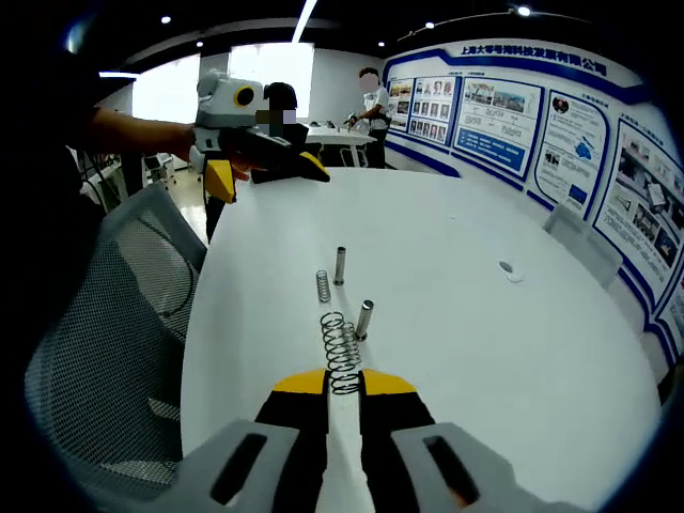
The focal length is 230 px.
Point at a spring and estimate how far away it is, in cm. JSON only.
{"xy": [343, 355], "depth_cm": 23.6}
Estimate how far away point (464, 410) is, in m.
0.184
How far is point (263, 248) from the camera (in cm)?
38.2
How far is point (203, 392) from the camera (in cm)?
17.2
